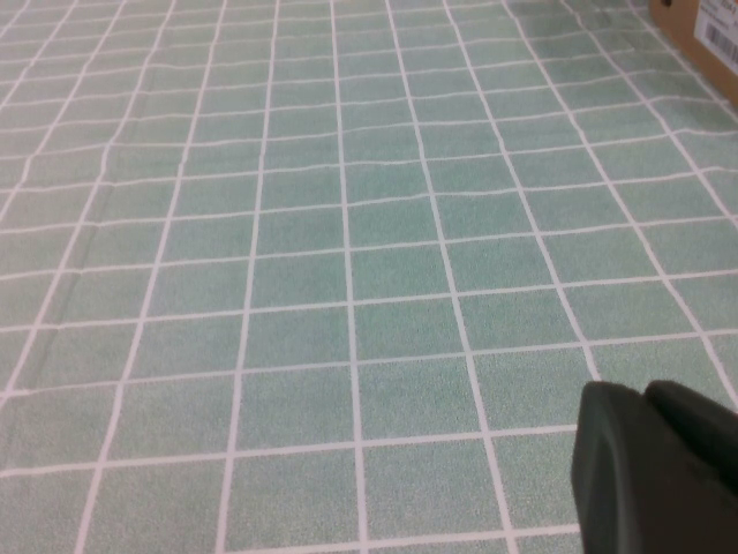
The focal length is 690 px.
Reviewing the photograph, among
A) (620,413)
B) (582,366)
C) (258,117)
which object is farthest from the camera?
(258,117)

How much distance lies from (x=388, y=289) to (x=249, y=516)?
13.1 cm

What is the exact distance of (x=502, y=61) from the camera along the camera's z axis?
1.713 feet

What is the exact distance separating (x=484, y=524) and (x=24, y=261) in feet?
0.911

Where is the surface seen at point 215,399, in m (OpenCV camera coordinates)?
(-0.063, 0.048, 0.296)

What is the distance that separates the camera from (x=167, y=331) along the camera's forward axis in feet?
1.078

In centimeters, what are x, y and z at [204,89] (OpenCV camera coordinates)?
(-11.9, -14.7, 52.2)

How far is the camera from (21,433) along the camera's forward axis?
0.949 ft

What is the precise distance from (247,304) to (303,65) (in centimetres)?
27.3

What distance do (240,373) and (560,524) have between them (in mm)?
145

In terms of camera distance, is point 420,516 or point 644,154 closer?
point 420,516

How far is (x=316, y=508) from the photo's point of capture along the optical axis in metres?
0.254

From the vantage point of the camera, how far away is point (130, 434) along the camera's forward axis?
285mm

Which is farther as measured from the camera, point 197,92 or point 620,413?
point 197,92

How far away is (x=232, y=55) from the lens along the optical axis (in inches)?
22.22

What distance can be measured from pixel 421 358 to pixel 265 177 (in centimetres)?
17.7

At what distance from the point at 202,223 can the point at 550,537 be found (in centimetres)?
24.9

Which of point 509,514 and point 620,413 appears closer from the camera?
point 620,413

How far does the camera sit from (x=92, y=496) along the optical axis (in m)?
0.264

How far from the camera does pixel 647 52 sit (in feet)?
1.691

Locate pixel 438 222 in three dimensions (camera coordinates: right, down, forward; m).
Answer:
(0.040, -0.035, 0.378)

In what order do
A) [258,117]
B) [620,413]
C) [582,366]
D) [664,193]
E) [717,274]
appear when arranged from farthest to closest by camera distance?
[258,117] → [664,193] → [717,274] → [582,366] → [620,413]

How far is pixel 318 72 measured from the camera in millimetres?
531
